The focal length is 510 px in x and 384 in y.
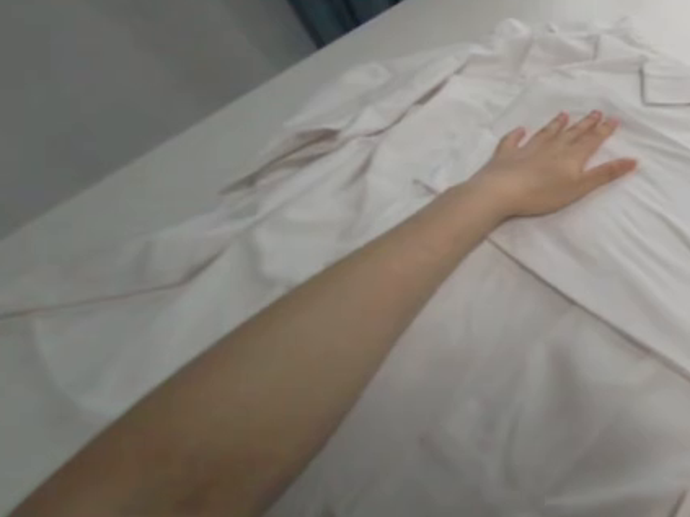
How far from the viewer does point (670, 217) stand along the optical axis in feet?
1.008

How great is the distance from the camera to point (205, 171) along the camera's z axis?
52.4 centimetres

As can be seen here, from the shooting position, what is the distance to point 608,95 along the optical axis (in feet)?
1.406

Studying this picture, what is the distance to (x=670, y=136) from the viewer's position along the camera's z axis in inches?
14.29

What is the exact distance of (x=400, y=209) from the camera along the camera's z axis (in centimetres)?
41.5

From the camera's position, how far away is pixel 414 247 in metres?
0.317

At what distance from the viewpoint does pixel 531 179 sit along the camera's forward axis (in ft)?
1.165

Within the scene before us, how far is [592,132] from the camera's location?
403 millimetres

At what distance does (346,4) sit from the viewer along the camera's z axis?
4.410 ft
